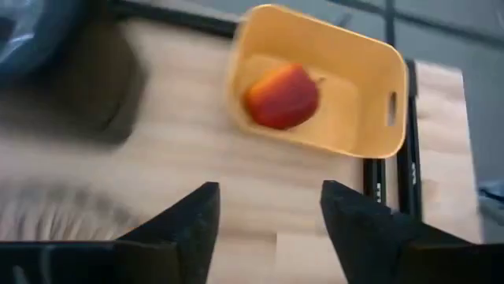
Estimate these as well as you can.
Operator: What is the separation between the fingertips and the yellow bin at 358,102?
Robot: 0.297 m
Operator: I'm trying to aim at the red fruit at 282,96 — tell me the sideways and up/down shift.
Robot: right by 0.025 m, then up by 0.005 m
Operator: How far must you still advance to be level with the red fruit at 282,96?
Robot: 0.190 m
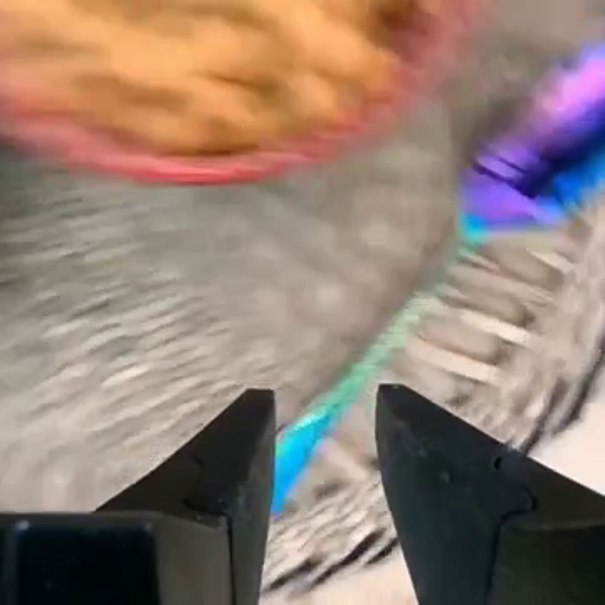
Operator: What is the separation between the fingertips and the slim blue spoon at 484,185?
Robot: 0.079 m
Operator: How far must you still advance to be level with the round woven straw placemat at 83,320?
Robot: 0.056 m
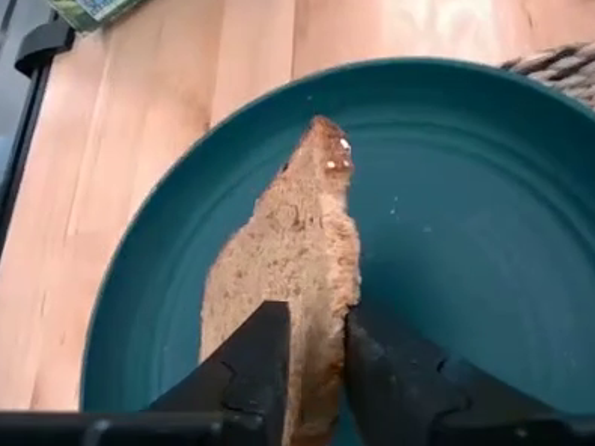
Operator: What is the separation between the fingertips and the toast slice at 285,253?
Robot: 0.016 m
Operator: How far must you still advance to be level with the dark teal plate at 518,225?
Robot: 0.048 m
